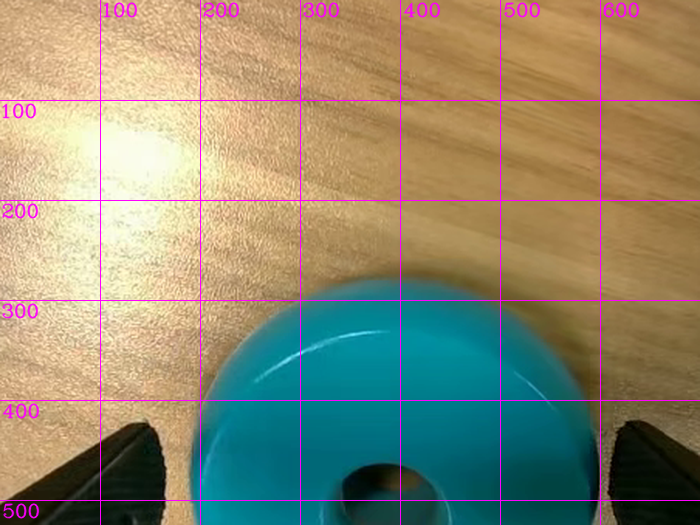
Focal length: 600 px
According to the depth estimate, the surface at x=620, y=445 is 89 millimetres from the camera.
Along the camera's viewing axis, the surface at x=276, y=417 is 86 millimetres out.
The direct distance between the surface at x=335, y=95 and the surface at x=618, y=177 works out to 46 millimetres.
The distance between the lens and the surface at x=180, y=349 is 107 millimetres.
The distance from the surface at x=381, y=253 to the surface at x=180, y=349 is 39 millimetres.
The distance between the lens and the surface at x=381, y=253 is 99 millimetres.
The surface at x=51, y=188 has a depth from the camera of 103 millimetres.
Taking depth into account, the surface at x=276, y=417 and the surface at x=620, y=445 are 51 millimetres apart.
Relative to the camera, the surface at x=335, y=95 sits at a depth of 94 millimetres.
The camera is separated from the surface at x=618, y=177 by 92 millimetres.
